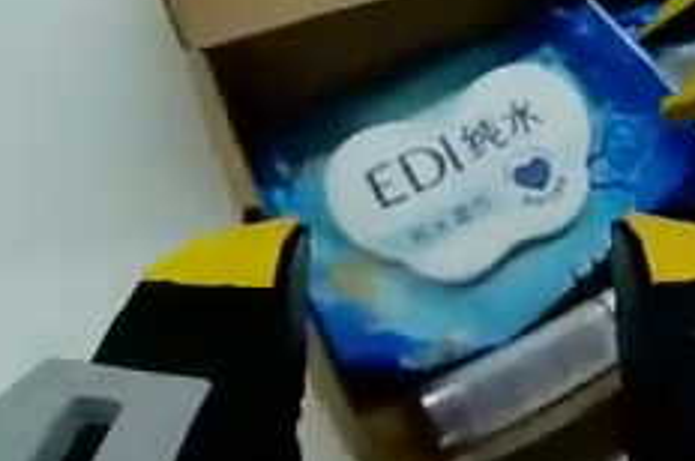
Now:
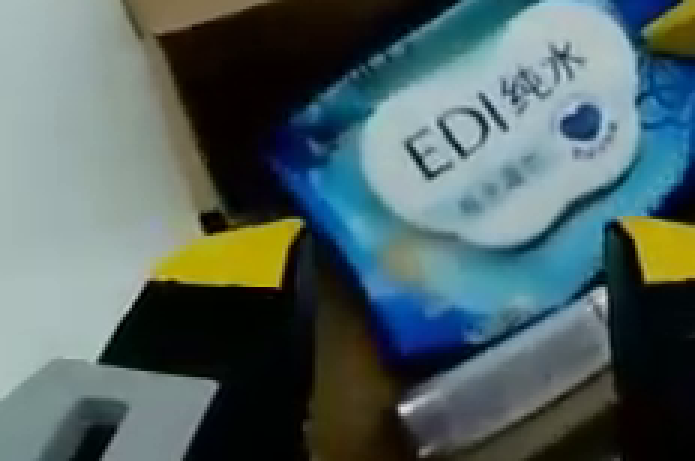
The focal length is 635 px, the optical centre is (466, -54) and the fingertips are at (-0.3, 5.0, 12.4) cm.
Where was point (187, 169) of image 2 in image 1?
[234, 172]
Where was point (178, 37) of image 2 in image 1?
[220, 50]
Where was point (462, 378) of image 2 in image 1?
[480, 372]
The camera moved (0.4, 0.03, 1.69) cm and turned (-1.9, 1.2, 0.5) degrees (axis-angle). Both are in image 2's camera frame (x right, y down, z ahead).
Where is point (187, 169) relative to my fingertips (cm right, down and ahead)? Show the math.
Same point in image 1: (234, 172)
Lens distortion: too large to triangulate
Estimated depth ≈ 15.1 cm
Right of the camera ≈ -7.5 cm
Down from the camera ≈ 6.0 cm
From the fingertips = (right, down, depth) − fingertips = (-7.5, 6.0, 15.1) − (-0.3, 5.0, 12.4) = (-7.2, 1.0, 2.7) cm
Between the fingers? no
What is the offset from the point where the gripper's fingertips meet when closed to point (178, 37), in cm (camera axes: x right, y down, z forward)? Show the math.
Same point in image 1: (220, 50)
Lens distortion: too large to triangulate
Estimated depth ≈ 18.2 cm
Right of the camera ≈ -9.0 cm
Down from the camera ≈ 2.8 cm
From the fingertips = (right, down, depth) − fingertips = (-9.0, 2.8, 18.2) − (-0.3, 5.0, 12.4) = (-8.7, -2.2, 5.8) cm
Between the fingers? no
